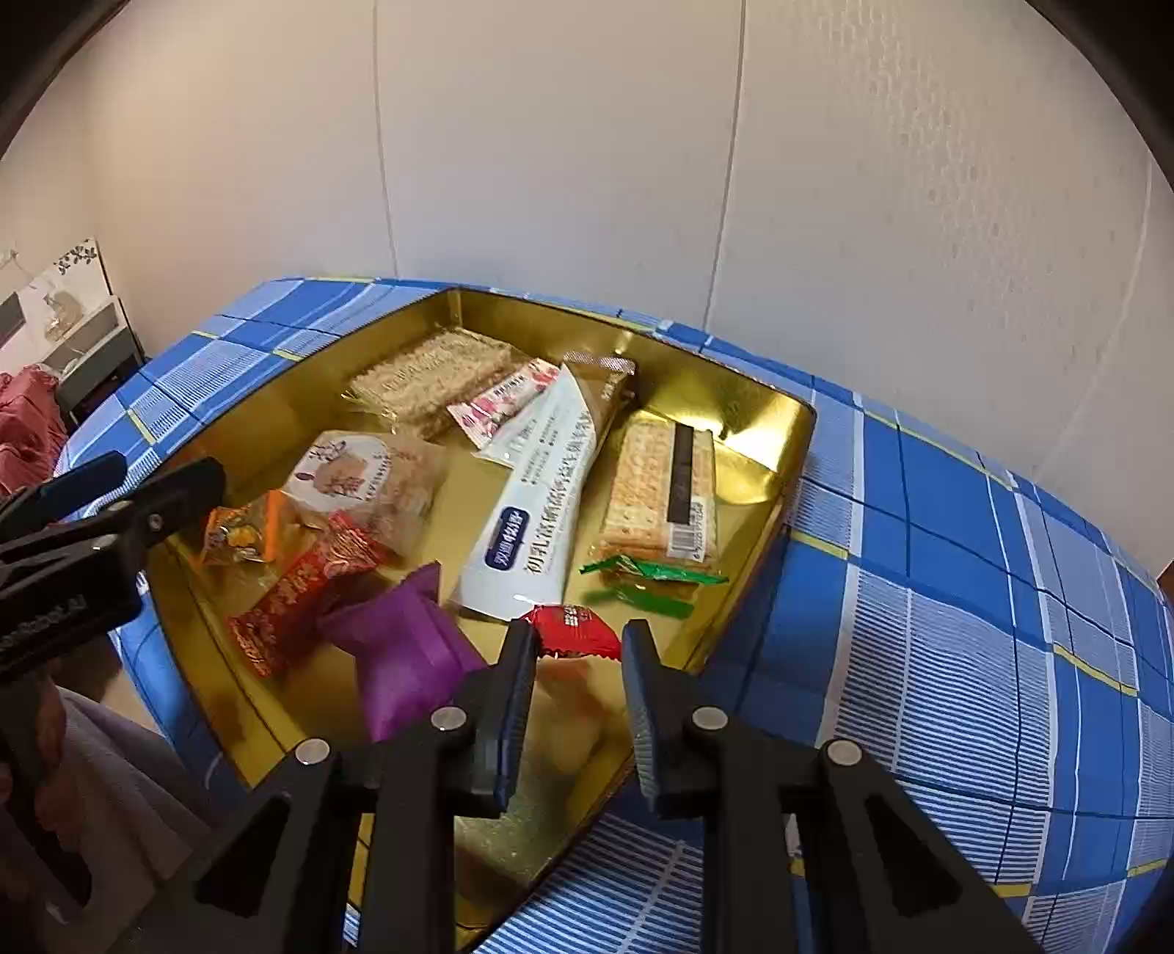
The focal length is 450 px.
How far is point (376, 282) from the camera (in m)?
0.458
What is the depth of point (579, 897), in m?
0.112
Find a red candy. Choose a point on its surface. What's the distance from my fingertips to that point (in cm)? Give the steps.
Where the fingertips would meet: at (581, 636), depth ≈ 12.9 cm
Red candy: at (574, 630), depth ≈ 12.8 cm
Ahead = object depth - fingertip depth = 12.8 - 12.9 = -0.1 cm
Right of the fingertips ≈ -0.2 cm
Down from the fingertips ≈ -0.2 cm
Total distance = √(ahead² + right² + down²) = √((-0.1)² + (-0.2)² + (-0.2)²) = 0.3 cm
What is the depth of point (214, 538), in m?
0.182
